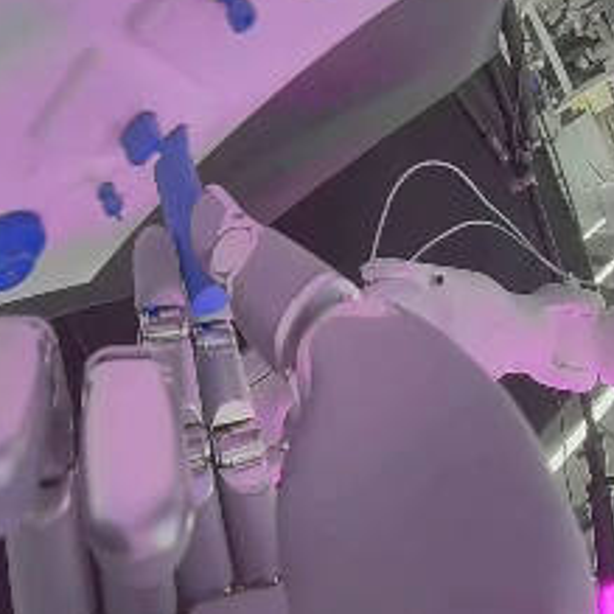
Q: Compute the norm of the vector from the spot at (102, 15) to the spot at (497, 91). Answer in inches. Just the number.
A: 30
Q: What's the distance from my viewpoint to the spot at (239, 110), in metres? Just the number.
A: 0.28
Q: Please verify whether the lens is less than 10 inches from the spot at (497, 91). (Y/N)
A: N
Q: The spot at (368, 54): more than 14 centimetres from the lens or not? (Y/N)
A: Y
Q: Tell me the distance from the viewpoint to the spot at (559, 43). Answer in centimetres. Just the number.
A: 285
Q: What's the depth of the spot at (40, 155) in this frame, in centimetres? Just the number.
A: 17
